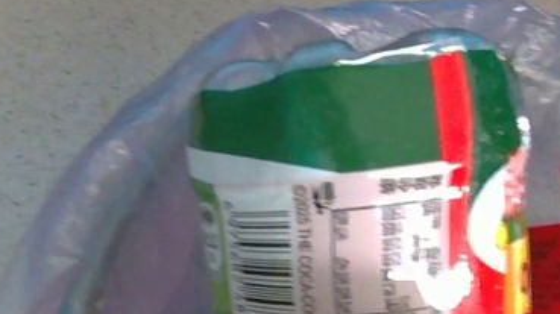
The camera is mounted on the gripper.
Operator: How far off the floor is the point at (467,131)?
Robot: 34.1 cm
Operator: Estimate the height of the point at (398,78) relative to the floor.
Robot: 34.2 cm
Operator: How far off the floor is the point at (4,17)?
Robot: 0.0 cm
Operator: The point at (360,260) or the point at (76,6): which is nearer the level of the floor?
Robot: The point at (76,6)
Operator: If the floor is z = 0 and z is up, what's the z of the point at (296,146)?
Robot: 33.2 cm
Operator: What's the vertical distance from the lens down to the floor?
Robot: 40.3 cm
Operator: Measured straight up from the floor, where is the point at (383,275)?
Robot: 32.8 cm
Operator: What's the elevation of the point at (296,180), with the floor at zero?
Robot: 32.9 cm
